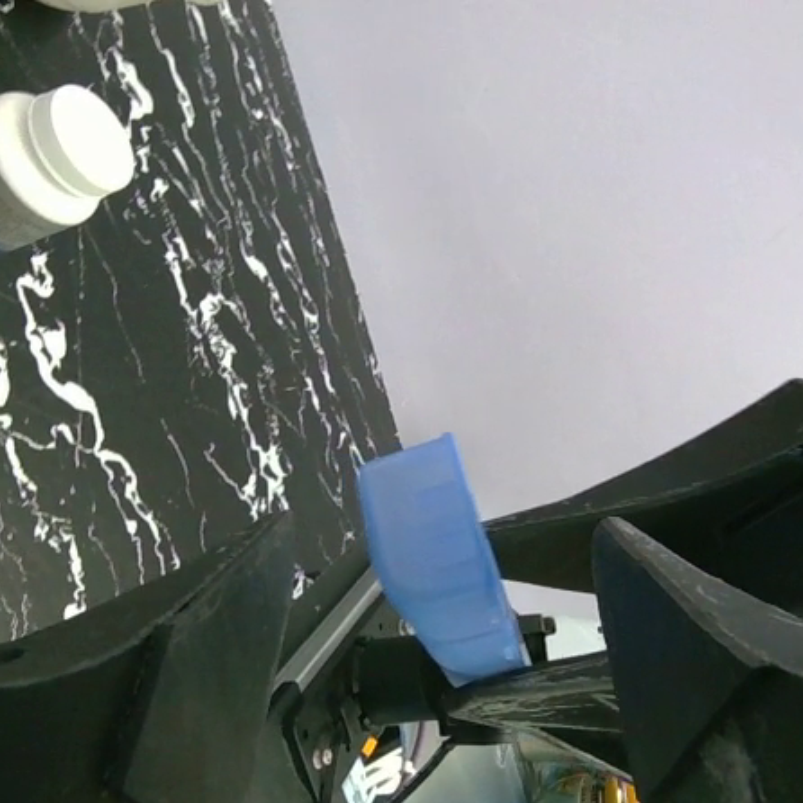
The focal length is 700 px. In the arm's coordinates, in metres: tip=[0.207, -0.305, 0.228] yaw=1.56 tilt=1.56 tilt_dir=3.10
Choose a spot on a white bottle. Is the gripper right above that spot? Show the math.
White bottle: pixel (17, 171)
Spot straight below the gripper: (440, 529)
Offset right in the image ≈ -0.050 m
Offset up in the image ≈ 0.155 m
Image right, in the arm's axes = (cos(yaw), sin(yaw)) = (cos(1.56), sin(1.56)) = (0.011, 1.000)
Image up, in the arm's axes = (-sin(yaw), cos(yaw)) = (-1.000, 0.011)
Move = offset right × image right + offset up × image up = -0.050 × (0.011, 1.000) + 0.155 × (-1.000, 0.011) = (-0.156, -0.048) m
Goal = tip + move = (0.207, -0.305) + (-0.156, -0.048) = (0.051, -0.353) m
Distance to move = √((-0.156)² + (-0.048)²) = 0.163 m
Lined up (within 0.02 m)? 0.163 ≥ 0.02, so no
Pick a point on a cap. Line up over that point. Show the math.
Cap: pixel (80, 139)
Spot straight below the gripper: (440, 529)
Offset right in the image ≈ -0.047 m
Offset up in the image ≈ 0.172 m
Image right, in the arm's axes = (cos(yaw), sin(yaw)) = (cos(1.56), sin(1.56)) = (0.011, 1.000)
Image up, in the arm's axes = (-sin(yaw), cos(yaw)) = (-1.000, 0.011)
Move = offset right × image right + offset up × image up = -0.047 × (0.011, 1.000) + 0.172 × (-1.000, 0.011) = (-0.173, -0.045) m
Goal = tip + move = (0.207, -0.305) + (-0.173, -0.045) = (0.034, -0.350) m
Distance to move = √((-0.173)² + (-0.045)²) = 0.179 m
Lined up already (within 0.02 m)? 0.179 ≥ 0.02, so no
